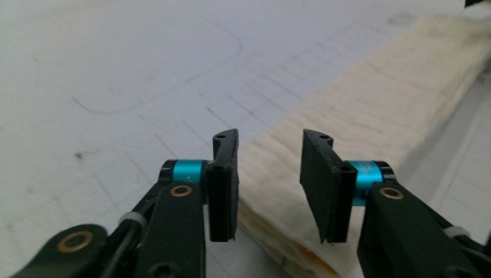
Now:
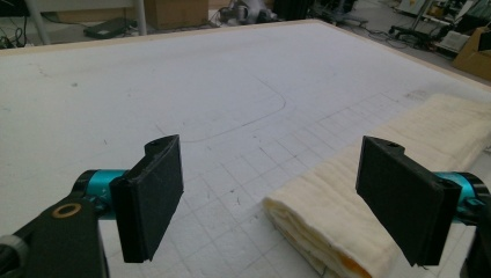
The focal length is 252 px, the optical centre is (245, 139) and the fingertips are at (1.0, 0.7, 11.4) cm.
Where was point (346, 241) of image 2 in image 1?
[306, 229]
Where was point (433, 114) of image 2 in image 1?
[419, 42]
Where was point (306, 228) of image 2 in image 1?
[255, 214]
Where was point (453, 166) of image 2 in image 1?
[442, 104]
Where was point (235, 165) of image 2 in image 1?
[175, 134]
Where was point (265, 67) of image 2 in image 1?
[218, 5]
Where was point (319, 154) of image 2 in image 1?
[281, 106]
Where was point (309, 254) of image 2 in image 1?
[264, 242]
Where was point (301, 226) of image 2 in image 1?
[250, 211]
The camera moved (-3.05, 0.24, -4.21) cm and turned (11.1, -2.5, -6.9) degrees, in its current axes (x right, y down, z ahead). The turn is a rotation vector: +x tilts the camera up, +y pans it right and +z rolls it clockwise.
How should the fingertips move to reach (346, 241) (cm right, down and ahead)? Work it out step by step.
In image 1: (306, 229)
Lens distortion: small
Without the rotation = (306, 229) rotated by (-11.1, 2.5, 6.9) degrees = (309, 299)
Shift in y = 299 − 241 = 58 px
Pixels from centre = 299 − 139 = 160 px
Depth = (focal length × move down − pixels from centre × move ahead) / shift = (252 × 0.24 − 160 × (-4.21)) / 58 = (60.48 − (-673.6)) / 58 = 734.08 / 58 = 12.7 cm
Right of the camera = (x − centre x) × depth / focal length = (346 − 245) × 12.7 / 252 = 5.1 cm
Down from the camera = (y − centre y) × depth / focal length = (241 − 139) × 12.7 / 252 = 5.1 cm
From the fingertips = (right, down, depth) − fingertips = (5.1, 5.1, 12.7) − (1.0, 0.7, 11.4) = (4.1, 4.4, 1.3) cm
Is that point where the fingertips would close? no
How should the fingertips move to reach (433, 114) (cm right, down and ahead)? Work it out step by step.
In image 1: (419, 42)
Lens distortion: small
Without the rotation = (419, 42) rotated by (-11.1, 2.5, 6.9) degrees = (435, 114)
Shift in x = 435 − 433 = 2 px, too small to triangulate
Depth by eye ≈ 26.1 cm
Right of the camera ≈ 19.7 cm
Down from the camera ≈ -2.6 cm
From the fingertips = (right, down, depth) − fingertips = (19.7, -2.6, 26.1) − (1.0, 0.7, 11.4) = (18.7, -3.3, 14.7) cm
Is that point where the fingertips would close? no
